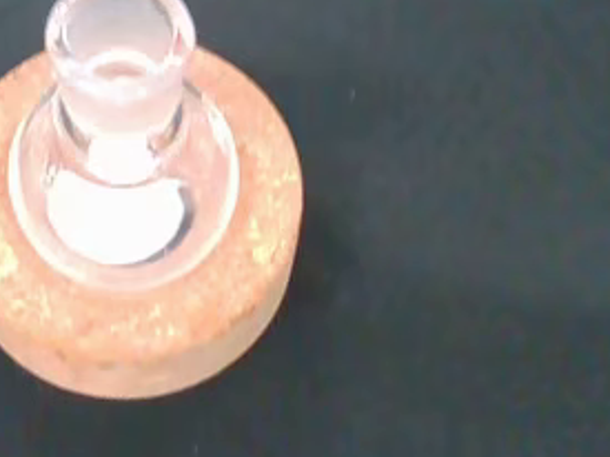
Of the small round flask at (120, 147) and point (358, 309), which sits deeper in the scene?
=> point (358, 309)
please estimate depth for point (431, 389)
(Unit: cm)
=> 31.5 cm
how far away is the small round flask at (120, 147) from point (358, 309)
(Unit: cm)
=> 8.4 cm
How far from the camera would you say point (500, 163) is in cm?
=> 34.1 cm
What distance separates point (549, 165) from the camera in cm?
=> 34.2 cm
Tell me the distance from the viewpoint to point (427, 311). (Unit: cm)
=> 32.3 cm
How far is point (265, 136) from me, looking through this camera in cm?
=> 30.6 cm
